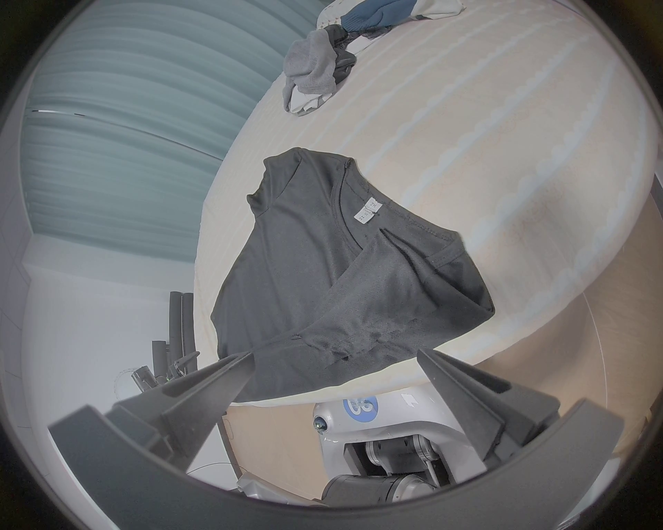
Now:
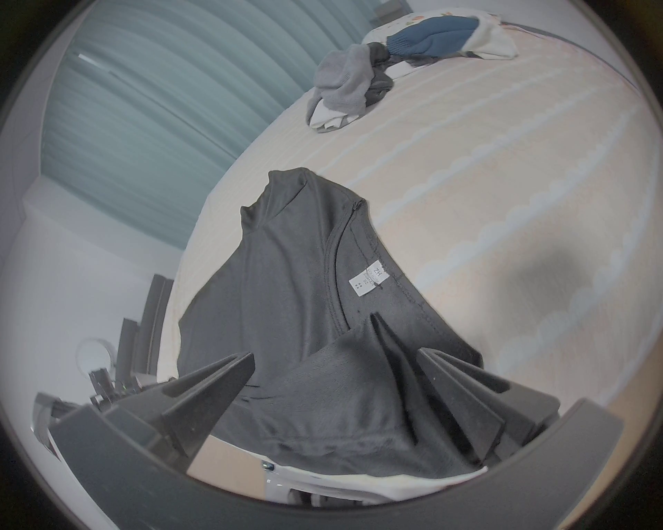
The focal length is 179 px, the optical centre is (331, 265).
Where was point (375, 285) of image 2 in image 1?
[373, 213]
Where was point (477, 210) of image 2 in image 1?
[435, 144]
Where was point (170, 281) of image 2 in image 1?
[187, 294]
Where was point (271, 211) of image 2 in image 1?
[276, 190]
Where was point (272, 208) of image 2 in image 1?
[277, 188]
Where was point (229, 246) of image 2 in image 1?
[244, 233]
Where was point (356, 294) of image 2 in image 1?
[361, 223]
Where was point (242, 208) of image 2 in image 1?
[248, 196]
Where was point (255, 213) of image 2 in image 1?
[261, 198]
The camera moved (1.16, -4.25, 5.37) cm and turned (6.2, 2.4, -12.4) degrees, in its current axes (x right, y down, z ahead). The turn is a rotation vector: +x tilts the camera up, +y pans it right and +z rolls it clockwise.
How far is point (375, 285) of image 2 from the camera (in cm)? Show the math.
In image 1: (373, 213)
Lens distortion: small
Corrected for the turn = (373, 213) rotated by (-6.2, -2.4, 12.4) degrees = (372, 243)
Disparity in y = 243 - 285 = -42 px
Pixels from centre = 243 - 265 = -22 px
Depth = (focal length × move down - pixels from centre × move ahead) / disparity = (179 × (-4.25) - (-22) × 5.37) / (-42) = (-760.75 - (-118.14)) / (-42) = -642.61 / (-42) = 15.3 cm
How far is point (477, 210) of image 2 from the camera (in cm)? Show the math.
In image 1: (435, 144)
Lens distortion: too large to triangulate
Depth by eye ≈ 11.8 cm
